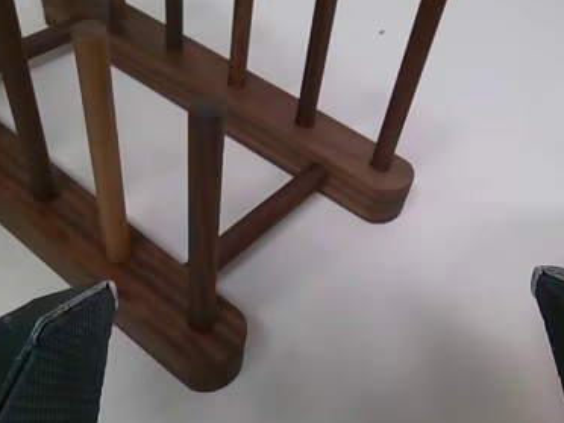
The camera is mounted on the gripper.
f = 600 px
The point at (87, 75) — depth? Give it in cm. 14.5
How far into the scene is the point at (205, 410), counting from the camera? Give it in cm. 17.7
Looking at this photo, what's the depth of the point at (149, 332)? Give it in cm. 17.8
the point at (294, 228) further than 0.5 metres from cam No.
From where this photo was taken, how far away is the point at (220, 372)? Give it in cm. 17.6
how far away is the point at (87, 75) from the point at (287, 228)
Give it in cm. 11.0
